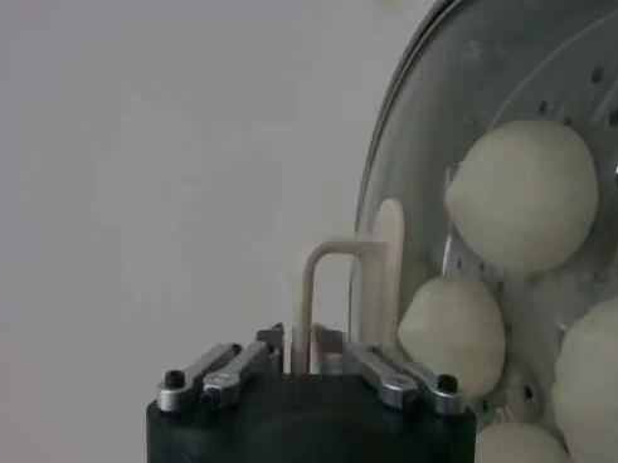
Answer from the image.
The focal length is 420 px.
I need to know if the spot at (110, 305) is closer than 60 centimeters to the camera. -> yes
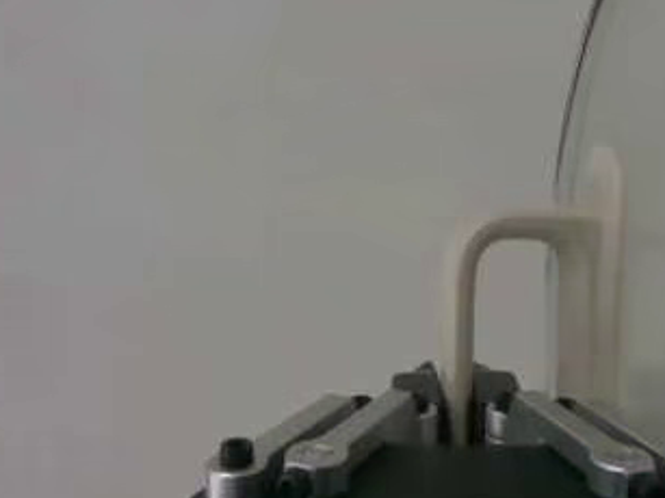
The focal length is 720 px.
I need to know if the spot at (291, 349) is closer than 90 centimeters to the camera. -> yes
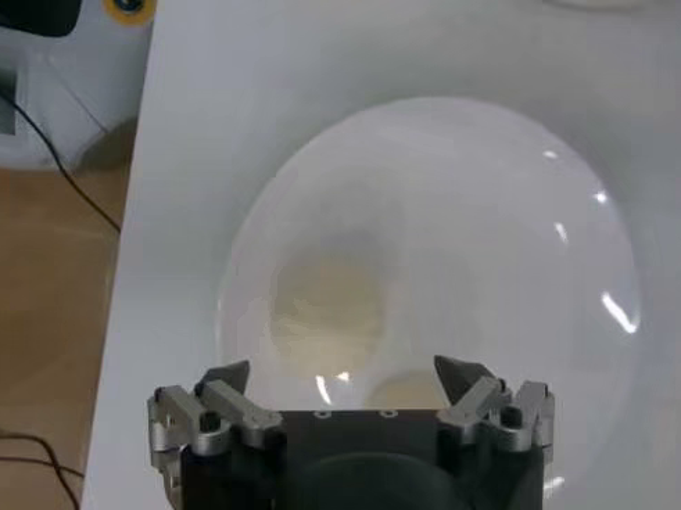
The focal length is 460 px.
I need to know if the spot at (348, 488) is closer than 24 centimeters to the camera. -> yes
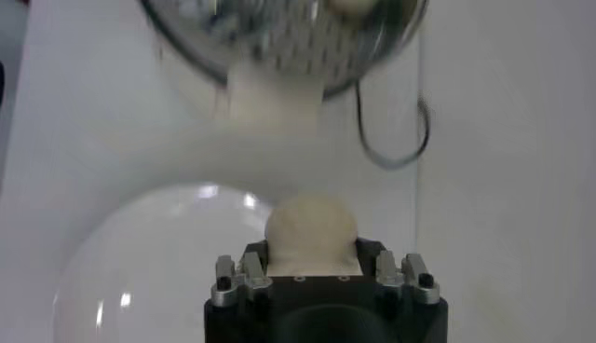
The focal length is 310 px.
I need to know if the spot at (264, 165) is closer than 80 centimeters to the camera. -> yes
